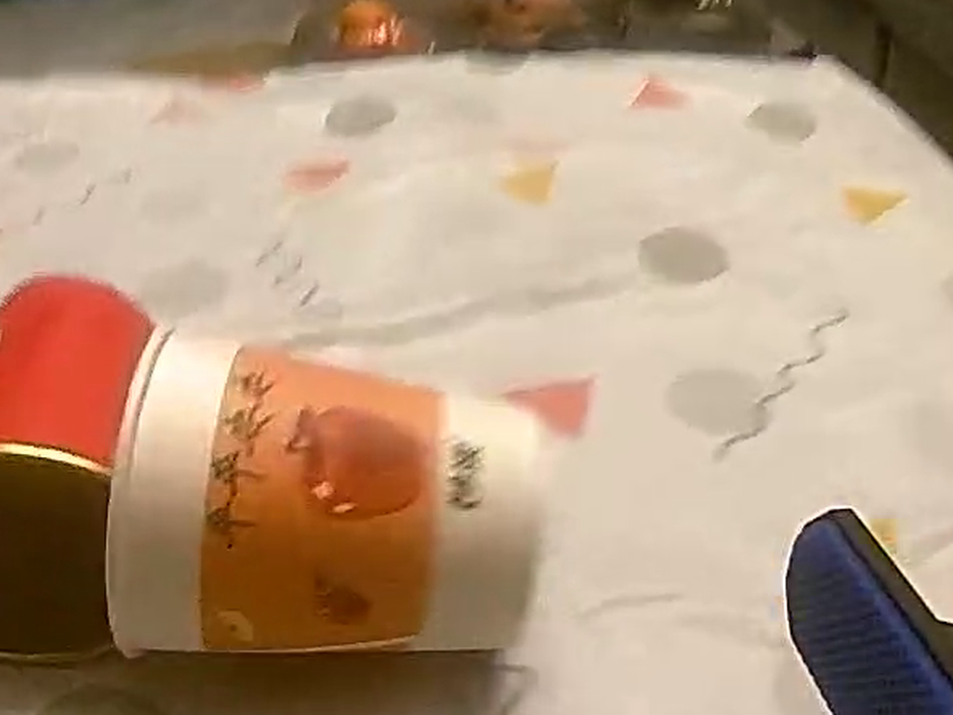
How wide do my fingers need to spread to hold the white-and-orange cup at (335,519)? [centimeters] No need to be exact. 6 cm
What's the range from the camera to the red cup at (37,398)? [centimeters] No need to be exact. 20 cm
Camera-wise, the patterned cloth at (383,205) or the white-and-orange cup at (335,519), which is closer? The white-and-orange cup
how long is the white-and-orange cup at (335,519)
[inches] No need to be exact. 3 in
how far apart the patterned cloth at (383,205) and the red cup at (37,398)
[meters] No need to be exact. 0.21 m
